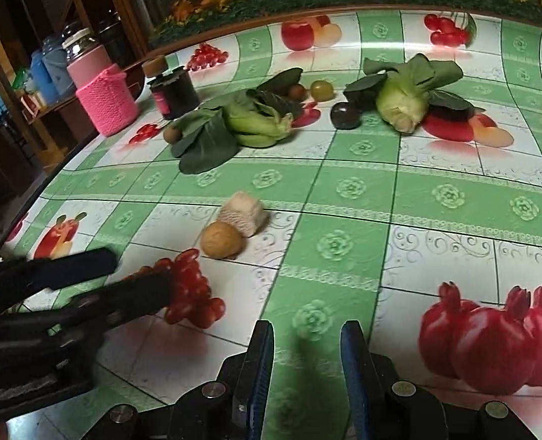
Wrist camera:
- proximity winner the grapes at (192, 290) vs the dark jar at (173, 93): grapes
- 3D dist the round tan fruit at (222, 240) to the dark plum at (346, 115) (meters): 0.161
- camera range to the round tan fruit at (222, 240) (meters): 0.184
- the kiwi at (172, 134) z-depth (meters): 0.322
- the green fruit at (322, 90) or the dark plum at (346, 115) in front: dark plum
